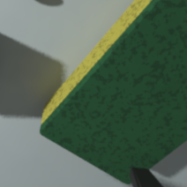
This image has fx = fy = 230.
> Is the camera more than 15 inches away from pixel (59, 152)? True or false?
False
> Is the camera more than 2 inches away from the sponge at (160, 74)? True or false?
True
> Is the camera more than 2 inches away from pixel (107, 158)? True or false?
True
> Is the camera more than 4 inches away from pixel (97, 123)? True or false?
True
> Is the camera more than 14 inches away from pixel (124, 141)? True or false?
False
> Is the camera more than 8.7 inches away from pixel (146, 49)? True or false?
False
